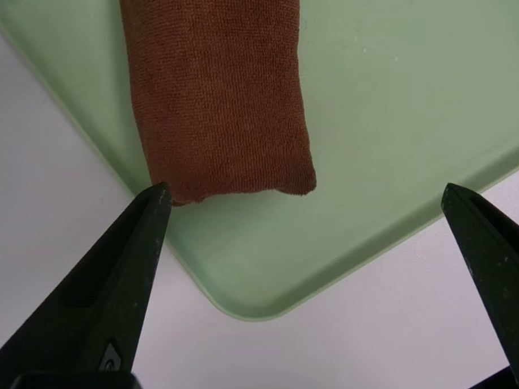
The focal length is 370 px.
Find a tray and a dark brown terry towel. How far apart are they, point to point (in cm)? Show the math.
Tray: at (453, 84), depth ≈ 21.4 cm
Dark brown terry towel: at (210, 47), depth ≈ 14.3 cm
Difference across the image ≈ 12.9 cm
Depth difference = 21.4 - 14.3 = 7.1 cm
Straight-line distance = √(difference across the image² + depth difference²) = √(12.9² + 7.1²) = 14.7 cm
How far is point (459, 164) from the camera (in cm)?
22.5
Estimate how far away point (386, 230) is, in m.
0.231
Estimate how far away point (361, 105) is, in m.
0.213
